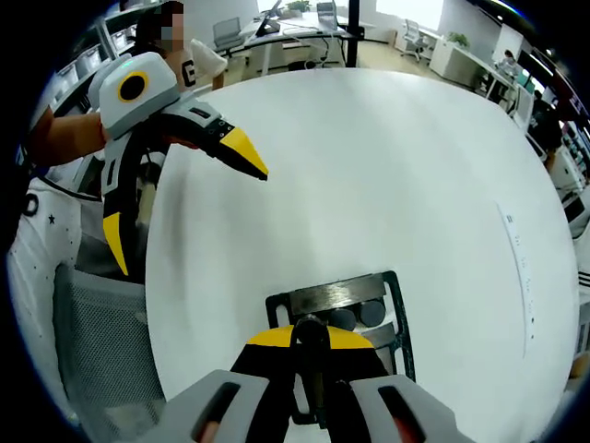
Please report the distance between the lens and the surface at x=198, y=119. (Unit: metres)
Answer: 0.124 metres.
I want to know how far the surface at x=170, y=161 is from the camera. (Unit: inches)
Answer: 11.0 inches.
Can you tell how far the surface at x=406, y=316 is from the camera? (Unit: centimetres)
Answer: 17.1 centimetres.
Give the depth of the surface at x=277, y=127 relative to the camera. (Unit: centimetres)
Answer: 28.4 centimetres.
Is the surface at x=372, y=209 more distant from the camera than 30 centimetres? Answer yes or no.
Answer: No.
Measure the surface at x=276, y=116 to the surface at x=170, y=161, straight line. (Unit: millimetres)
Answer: 211 millimetres.
